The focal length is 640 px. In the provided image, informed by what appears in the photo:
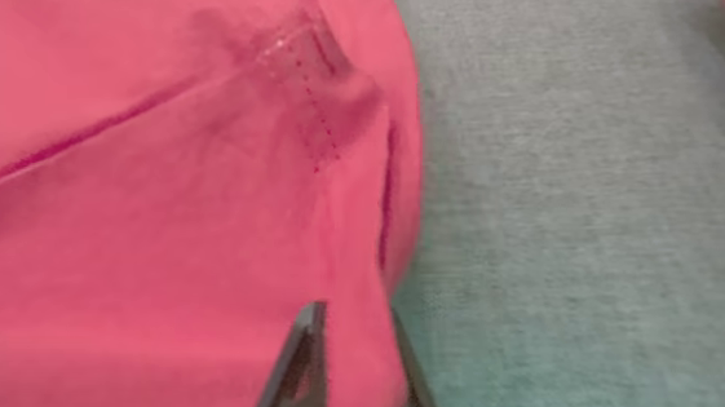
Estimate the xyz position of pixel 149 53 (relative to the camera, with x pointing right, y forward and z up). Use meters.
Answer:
(-0.058, 0.177, 0.041)

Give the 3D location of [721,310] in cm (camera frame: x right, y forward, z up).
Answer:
(7.1, 12.7, -2.1)

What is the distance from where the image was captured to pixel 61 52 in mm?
184

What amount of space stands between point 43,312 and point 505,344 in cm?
9.2

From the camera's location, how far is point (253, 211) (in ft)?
0.444

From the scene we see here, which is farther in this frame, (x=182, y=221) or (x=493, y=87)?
(x=493, y=87)

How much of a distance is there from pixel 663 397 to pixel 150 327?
0.097 m

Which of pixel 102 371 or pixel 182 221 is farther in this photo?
pixel 182 221

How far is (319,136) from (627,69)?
0.090m

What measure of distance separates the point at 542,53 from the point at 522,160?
44mm

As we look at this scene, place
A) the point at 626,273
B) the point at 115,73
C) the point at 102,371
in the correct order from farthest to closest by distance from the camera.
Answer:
1. the point at 115,73
2. the point at 626,273
3. the point at 102,371

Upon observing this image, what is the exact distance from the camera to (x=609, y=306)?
128 millimetres

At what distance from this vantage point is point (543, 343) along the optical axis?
0.122m

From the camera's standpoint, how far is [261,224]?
0.133 meters

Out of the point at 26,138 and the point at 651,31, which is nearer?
the point at 26,138

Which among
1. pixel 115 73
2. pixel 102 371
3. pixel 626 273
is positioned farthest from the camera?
pixel 115 73

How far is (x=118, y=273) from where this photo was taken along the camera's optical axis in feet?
0.422

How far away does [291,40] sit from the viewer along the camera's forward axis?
15.3 cm

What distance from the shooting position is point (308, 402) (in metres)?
0.079

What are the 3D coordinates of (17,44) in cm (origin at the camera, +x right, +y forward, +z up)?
(-10.2, 18.9, 4.7)

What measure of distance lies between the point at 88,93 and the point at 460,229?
10.2 cm

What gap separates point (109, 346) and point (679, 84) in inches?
6.03

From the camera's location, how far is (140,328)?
12.0cm
